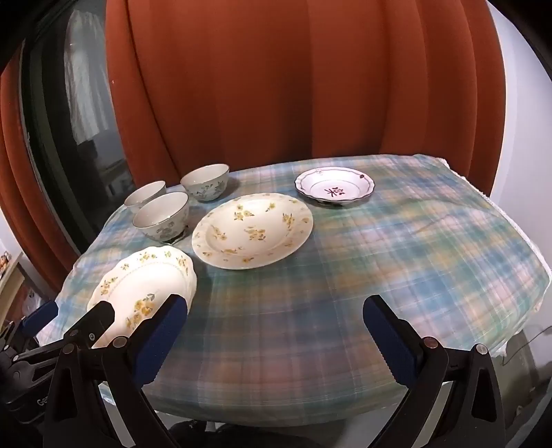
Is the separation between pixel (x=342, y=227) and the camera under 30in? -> Yes.
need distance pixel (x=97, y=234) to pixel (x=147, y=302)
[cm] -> Around 133.4cm, point to point.
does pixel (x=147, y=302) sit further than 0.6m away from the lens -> No.
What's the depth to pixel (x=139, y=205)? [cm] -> Looks like 42.8cm.
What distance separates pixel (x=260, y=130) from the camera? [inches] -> 21.9in or so.
